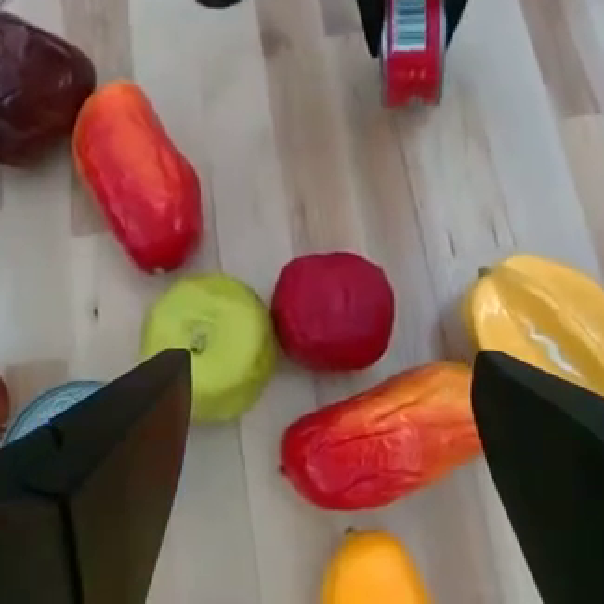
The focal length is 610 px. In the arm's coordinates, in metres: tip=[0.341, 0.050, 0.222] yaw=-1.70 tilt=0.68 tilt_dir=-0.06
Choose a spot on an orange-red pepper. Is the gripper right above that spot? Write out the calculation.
Orange-red pepper: pixel (383, 432)
Spot straight below the gripper: (320, 433)
Offset right in the picture ≈ 0.029 m
Offset up in the picture ≈ 0.001 m
Picture right, in the arm's axes = (cos(yaw), sin(yaw)) = (cos(-1.70), sin(-1.70)) = (-0.129, -0.992)
Picture up, in the arm's axes = (-sin(yaw), cos(yaw)) = (0.992, -0.129)
Move = offset right × picture right + offset up × picture up = 0.029 × (-0.129, -0.992) + 0.001 × (0.992, -0.129) = (-0.003, -0.029) m
Target = tip + move = (0.341, 0.050) + (-0.003, -0.029) = (0.338, 0.021) m
Distance to move = √((-0.003)² + (-0.029)²) = 0.029 m
Lined up (within 0.02 m)? 0.029 ≥ 0.02, so no
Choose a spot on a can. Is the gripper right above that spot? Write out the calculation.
Can: pixel (411, 26)
Spot straight below the gripper: (320, 433)
Offset right in the picture ≈ 0.050 m
Offset up in the picture ≈ 0.200 m
Picture right, in the arm's axes = (cos(yaw), sin(yaw)) = (cos(-1.70), sin(-1.70)) = (-0.129, -0.992)
Picture up, in the arm's axes = (-sin(yaw), cos(yaw)) = (0.992, -0.129)
Move = offset right × picture right + offset up × picture up = 0.050 × (-0.129, -0.992) + 0.200 × (0.992, -0.129) = (0.192, -0.075) m
Target = tip + move = (0.341, 0.050) + (0.192, -0.075) = (0.533, -0.025) m
Distance to move = √(0.192² + (-0.075)²) = 0.206 m
Lined up (within 0.02 m)? 0.206 ≥ 0.02, so no
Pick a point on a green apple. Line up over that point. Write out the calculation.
Green apple: pixel (207, 344)
Spot straight below the gripper: (320, 433)
Offset right in the picture ≈ -0.053 m
Offset up in the picture ≈ 0.041 m
Picture right, in the arm's axes = (cos(yaw), sin(yaw)) = (cos(-1.70), sin(-1.70)) = (-0.129, -0.992)
Picture up, in the arm's axes = (-sin(yaw), cos(yaw)) = (0.992, -0.129)
Move = offset right × picture right + offset up × picture up = -0.053 × (-0.129, -0.992) + 0.041 × (0.992, -0.129) = (0.048, 0.047) m
Target = tip + move = (0.341, 0.050) + (0.048, 0.047) = (0.389, 0.097) m
Distance to move = √(0.048² + 0.047²) = 0.067 m
Lined up already (within 0.02 m)? 0.067 ≥ 0.02, so no
